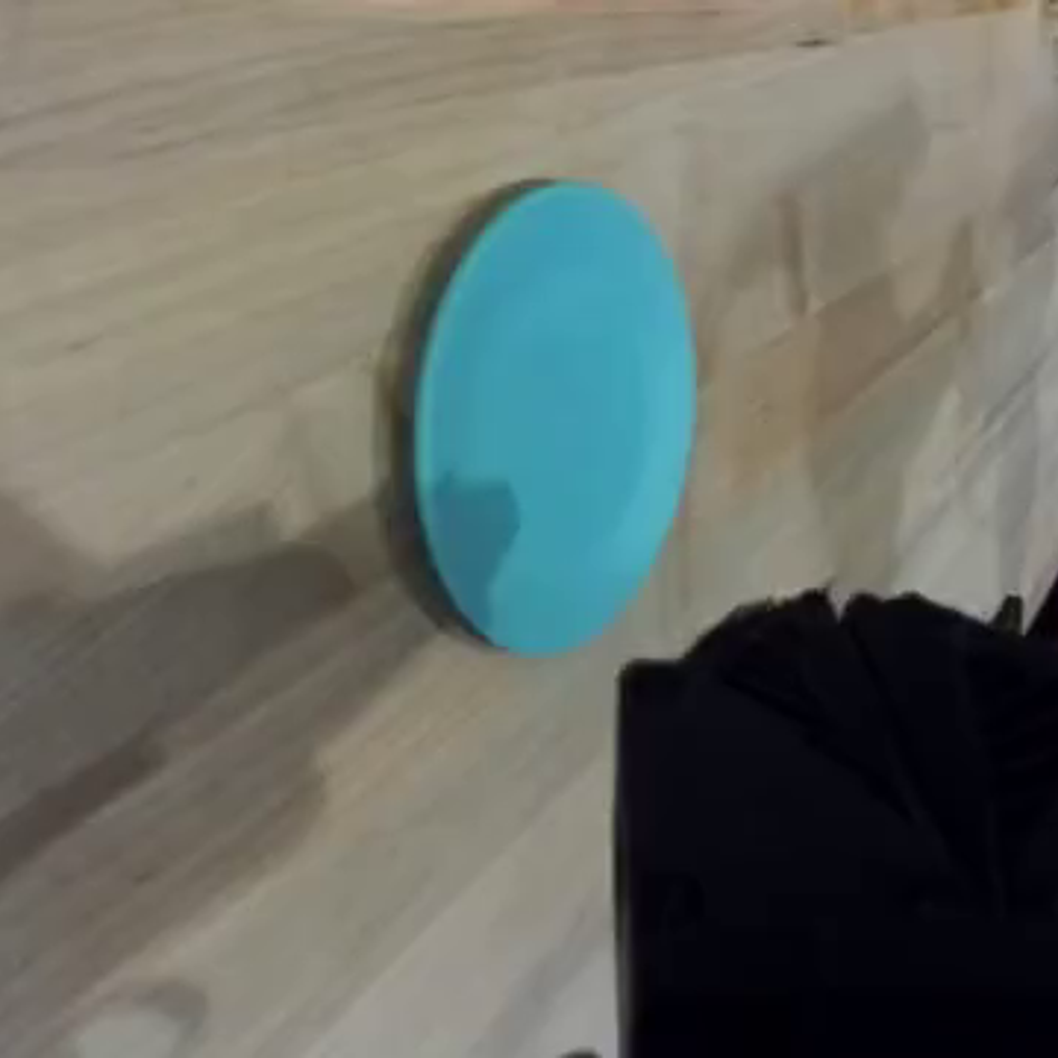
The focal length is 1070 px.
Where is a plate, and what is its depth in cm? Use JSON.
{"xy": [553, 412], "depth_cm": 26.2}
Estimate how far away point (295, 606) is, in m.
0.209
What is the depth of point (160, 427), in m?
0.178
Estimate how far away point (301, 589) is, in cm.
20.9
